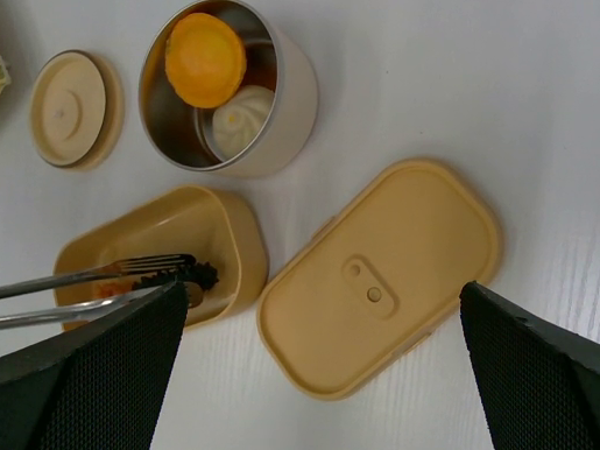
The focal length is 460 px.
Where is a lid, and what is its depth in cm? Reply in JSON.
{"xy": [382, 273], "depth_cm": 30.8}
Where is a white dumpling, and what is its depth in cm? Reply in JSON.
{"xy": [240, 118], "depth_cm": 31.3}
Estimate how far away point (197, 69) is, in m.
0.311
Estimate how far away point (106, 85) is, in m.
0.407
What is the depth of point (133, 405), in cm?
10.9
